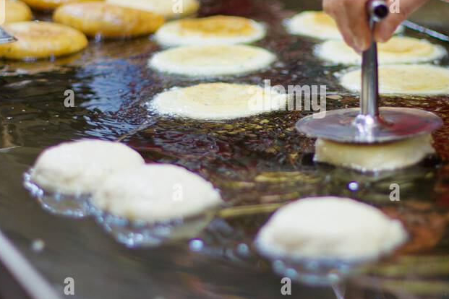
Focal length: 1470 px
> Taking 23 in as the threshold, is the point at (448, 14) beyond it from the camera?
Yep
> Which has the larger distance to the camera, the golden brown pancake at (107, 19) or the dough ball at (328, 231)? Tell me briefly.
Looks like the golden brown pancake.
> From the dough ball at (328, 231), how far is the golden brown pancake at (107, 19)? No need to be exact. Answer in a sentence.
That's roughly 20 in.
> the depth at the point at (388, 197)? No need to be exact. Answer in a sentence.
It's roughly 39 in from the lens.
